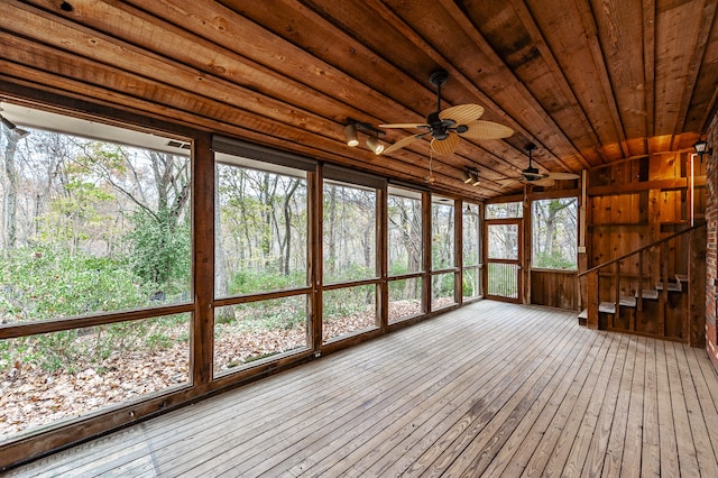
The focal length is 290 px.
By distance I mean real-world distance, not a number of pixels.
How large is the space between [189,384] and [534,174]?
5166mm

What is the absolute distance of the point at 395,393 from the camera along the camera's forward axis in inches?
118

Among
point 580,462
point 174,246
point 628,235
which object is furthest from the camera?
point 628,235

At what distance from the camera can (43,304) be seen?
2.81m

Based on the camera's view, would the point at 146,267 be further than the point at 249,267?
No

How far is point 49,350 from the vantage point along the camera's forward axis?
2.95 meters

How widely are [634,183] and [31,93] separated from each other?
8.45m

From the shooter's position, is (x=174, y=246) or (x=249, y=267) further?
(x=249, y=267)

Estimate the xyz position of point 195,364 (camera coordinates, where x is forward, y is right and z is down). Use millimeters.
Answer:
(2926, -1619, 1241)

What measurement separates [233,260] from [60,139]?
2.62 m

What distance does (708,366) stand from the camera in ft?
11.6

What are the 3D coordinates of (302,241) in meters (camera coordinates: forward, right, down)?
(5.22, -1.00, 0.05)

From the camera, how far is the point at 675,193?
531 centimetres

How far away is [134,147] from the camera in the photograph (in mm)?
3123

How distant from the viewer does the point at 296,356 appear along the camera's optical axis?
12.2ft

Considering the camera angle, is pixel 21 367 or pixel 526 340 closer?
pixel 21 367

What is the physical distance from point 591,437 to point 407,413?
1.41 meters

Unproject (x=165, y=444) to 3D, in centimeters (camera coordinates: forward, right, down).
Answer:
(227, -149, 158)

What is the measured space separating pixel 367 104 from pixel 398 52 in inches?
27.1

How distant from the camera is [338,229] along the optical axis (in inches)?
261

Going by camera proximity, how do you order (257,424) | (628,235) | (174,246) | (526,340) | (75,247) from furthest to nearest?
(628,235) > (526,340) > (174,246) > (75,247) > (257,424)

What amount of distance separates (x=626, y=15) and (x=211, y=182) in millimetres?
3646

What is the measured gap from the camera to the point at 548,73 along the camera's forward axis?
2.64 meters
